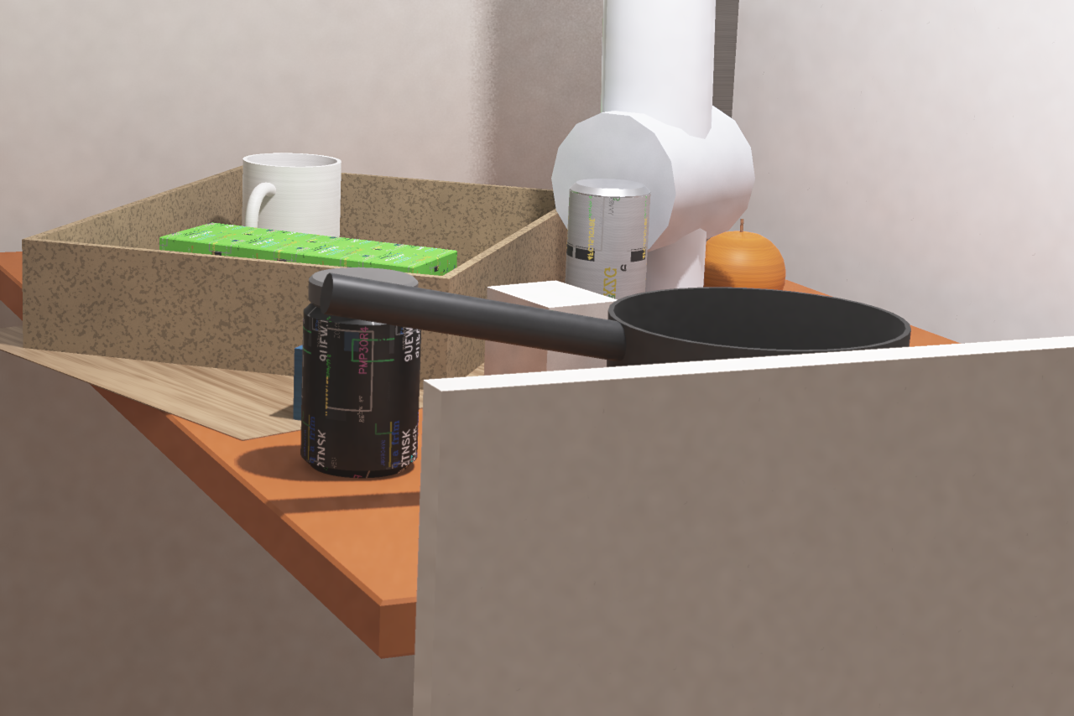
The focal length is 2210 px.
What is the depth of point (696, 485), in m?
0.992
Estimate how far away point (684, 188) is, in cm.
147.5
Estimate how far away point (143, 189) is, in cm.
192.5
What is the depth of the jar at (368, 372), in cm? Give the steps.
Real size: about 6.6 cm
Endpoints: (302, 371), (420, 373)
Size in pixels = sqrt((420 - 302)^2 + (373 - 371)^2) = 118 px
Distance = focal length * real size / size in pixels = 2210 * 6.6 / 118 = 123.6 cm
